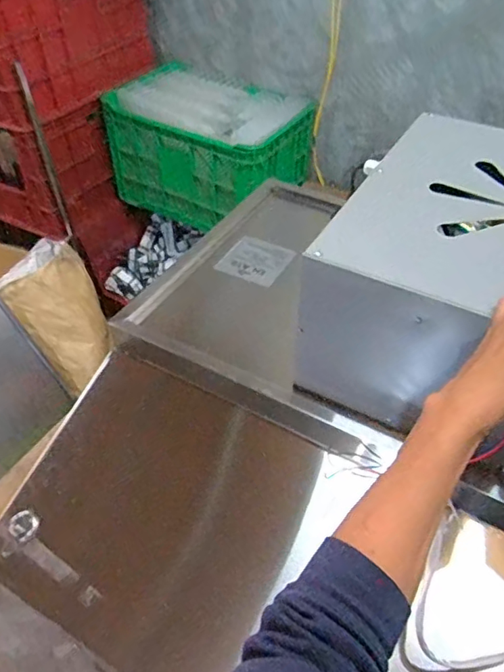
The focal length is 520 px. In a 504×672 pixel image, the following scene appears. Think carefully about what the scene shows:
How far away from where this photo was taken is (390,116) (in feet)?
4.468

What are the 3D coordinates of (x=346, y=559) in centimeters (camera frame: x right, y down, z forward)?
(6.2, 14.7, 34.1)

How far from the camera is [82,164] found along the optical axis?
4.901 ft

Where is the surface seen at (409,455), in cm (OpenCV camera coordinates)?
(11.5, 8.7, 37.8)

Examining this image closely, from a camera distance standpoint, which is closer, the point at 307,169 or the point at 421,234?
the point at 421,234

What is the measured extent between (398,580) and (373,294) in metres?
0.275

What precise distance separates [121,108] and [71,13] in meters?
0.229

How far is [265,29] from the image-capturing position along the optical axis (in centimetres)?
137.3

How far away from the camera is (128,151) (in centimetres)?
145.5

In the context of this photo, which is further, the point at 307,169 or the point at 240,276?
the point at 307,169

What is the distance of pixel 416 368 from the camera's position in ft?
1.863

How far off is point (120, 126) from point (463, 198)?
107.4 cm

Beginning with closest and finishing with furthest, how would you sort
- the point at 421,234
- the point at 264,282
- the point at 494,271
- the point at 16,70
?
the point at 494,271, the point at 421,234, the point at 264,282, the point at 16,70

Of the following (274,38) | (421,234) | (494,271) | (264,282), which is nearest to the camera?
(494,271)

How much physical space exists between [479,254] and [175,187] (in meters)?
1.084

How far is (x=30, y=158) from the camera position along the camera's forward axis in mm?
1341

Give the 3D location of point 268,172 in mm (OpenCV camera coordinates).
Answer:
(42, -405, 1293)

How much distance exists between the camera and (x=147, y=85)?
1.452 m

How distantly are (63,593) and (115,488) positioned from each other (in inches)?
5.33

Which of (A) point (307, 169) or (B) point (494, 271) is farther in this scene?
(A) point (307, 169)

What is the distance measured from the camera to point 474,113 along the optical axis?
1252 mm

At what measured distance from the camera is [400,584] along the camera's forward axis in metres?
0.339

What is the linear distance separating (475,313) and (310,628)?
29.9 cm
